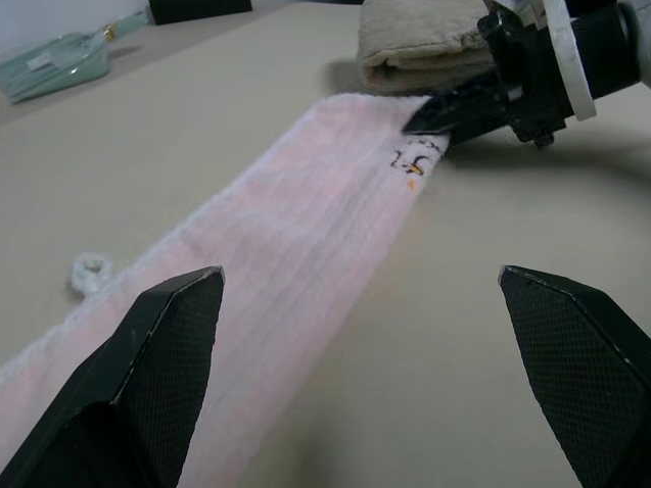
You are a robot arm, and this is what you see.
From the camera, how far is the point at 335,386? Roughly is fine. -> The camera is 16 cm from the point at 335,386.
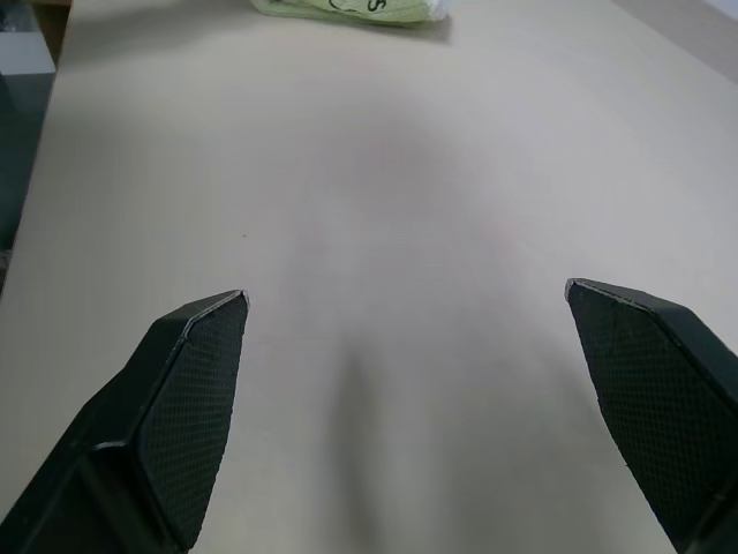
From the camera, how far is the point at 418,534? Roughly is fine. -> The camera is 13 cm from the point at 418,534.
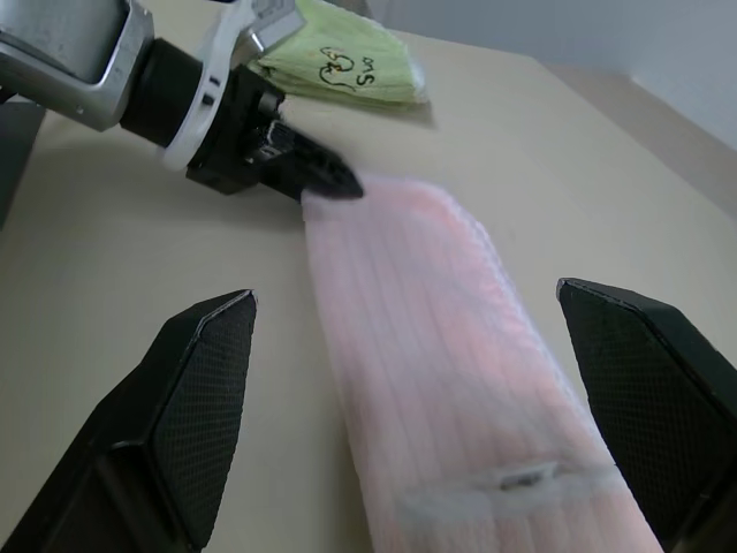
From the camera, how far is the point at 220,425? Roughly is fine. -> The camera is 8 cm from the point at 220,425.
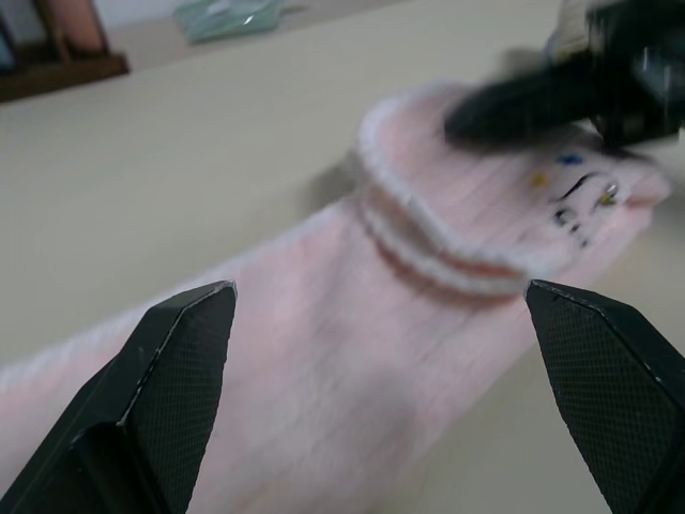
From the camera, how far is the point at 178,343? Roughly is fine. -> The camera is 7 cm from the point at 178,343.
